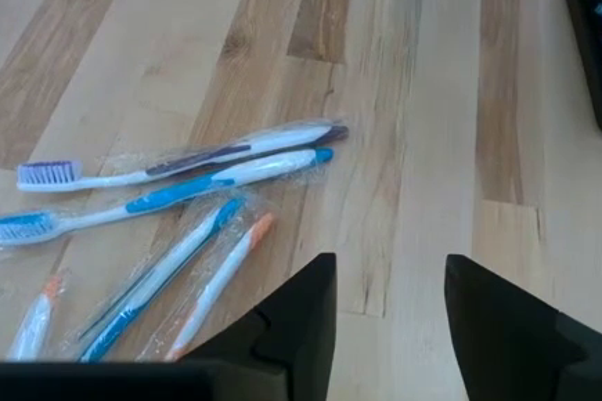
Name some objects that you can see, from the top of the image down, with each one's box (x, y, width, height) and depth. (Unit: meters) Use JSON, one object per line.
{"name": "wrapped toothbrush", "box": [18, 119, 329, 73], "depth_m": 0.241}
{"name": "wrapped toothbrush", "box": [60, 192, 199, 170], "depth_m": 0.223}
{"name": "wrapped toothbrush", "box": [140, 212, 135, 149], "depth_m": 0.225}
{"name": "wrapped toothbrush", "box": [7, 271, 57, 90], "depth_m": 0.216}

